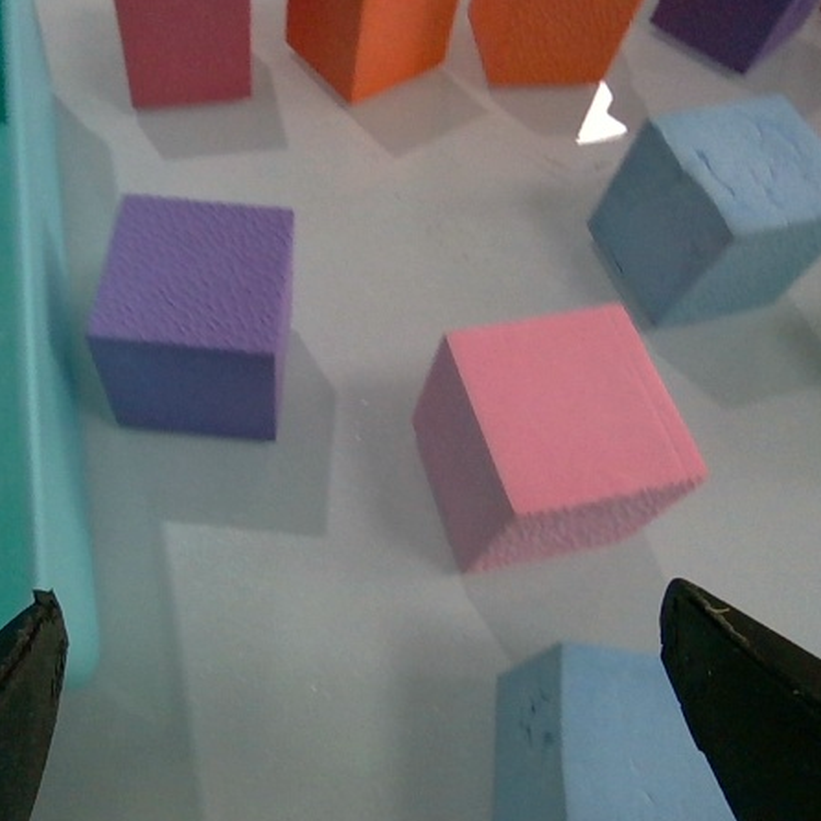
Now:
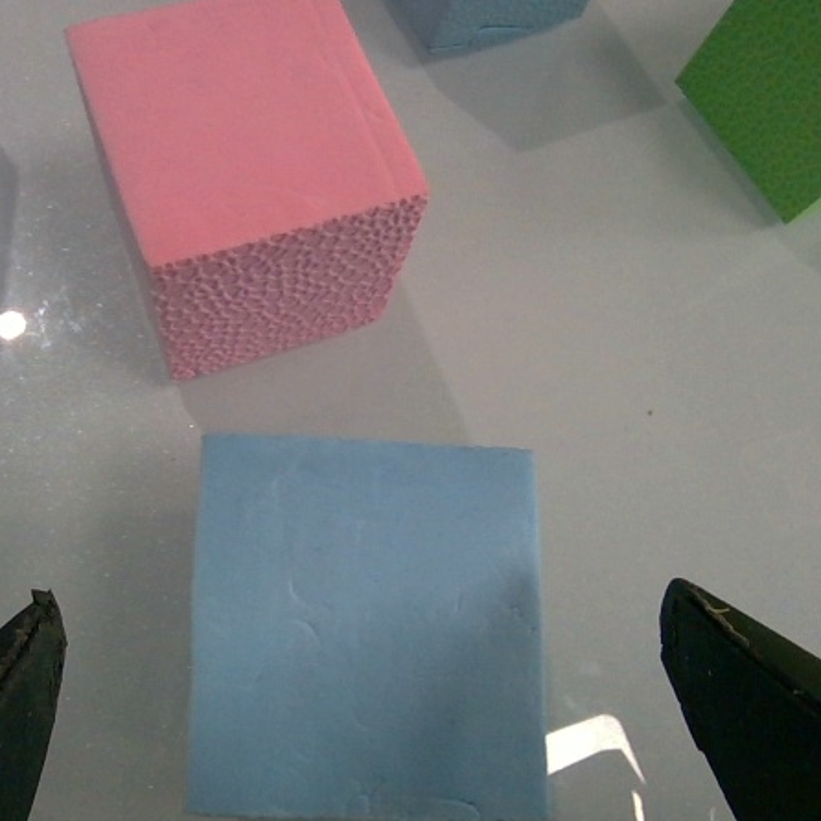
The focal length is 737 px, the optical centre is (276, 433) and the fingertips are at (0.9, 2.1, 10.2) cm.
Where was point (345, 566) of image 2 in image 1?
[669, 753]
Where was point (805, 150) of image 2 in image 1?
out of view
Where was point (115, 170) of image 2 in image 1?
[486, 440]
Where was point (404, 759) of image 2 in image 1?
out of view
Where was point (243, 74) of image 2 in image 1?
[571, 376]
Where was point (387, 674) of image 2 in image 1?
out of view
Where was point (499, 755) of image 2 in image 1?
out of view
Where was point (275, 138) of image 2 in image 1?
[596, 426]
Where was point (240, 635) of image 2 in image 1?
[599, 795]
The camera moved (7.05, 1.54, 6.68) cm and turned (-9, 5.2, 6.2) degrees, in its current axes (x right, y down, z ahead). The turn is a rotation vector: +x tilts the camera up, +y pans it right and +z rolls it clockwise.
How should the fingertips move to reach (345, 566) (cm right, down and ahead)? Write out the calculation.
Match in image 1: (669, 753)
Lens distortion: small
Without the rotation = (669, 753) rotated by (9, -5.2, -6.2) degrees = (594, 577)
Disparity in x = 594 - 345 = 249 px
Pixels from centre = 594 - 276 = 318 px
Depth = (focal length · move right - pixels from centre · move ahead) / disparity = (737 · 7.05 - 318 · 6.68) / 249 = (5195.85 - 2124.24) / 249 = 3071.61 / 249 = 12.3 cm
Right of the camera = (x - centre x) · depth / focal length = (345 - 276) · 12.3 / 737 = 1.2 cm
Down from the camera = (y - centre y) · depth / focal length = (566 - 433) · 12.3 / 737 = 2.2 cm
Offset = (right, down, depth) - fingertips = (1.2, 2.2, 12.3) - (0.9, 2.1, 10.2) = (0.3, 0.1, 2.1) cm
Between the fingers? no
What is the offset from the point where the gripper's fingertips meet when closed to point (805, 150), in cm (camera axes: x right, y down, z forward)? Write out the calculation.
Match in image 1: out of view, so can't triangulate
Estimated depth ≈ 20.8 cm
Right of the camera ≈ 15.1 cm
Down from the camera ≈ -8.1 cm
Offset = (right, down, depth) - fingertips = (15.1, -8.1, 20.8) - (0.9, 2.1, 10.2) = (14.2, -10.2, 10.6) cm
Between the fingers? no
